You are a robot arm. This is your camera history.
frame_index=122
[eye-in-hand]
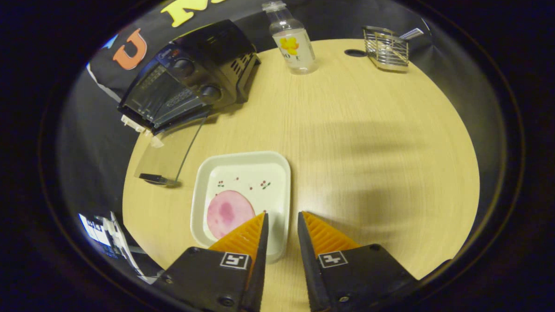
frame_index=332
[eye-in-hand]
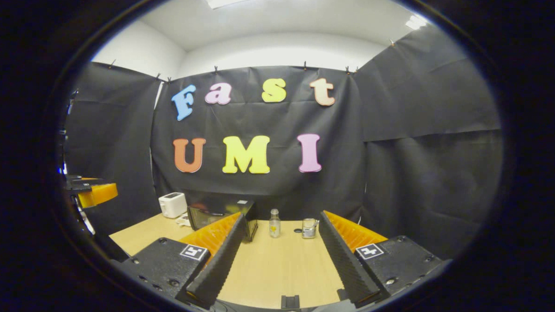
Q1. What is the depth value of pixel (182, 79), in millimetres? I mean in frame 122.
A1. 161 millimeters

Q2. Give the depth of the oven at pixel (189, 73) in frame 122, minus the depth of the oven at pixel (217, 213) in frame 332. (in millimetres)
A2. -486 millimeters

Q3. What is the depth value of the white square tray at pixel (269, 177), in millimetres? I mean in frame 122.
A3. 179 millimeters

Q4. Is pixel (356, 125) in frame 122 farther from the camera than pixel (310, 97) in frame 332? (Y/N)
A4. N

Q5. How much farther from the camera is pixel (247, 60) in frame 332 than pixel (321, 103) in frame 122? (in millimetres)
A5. 987 millimeters

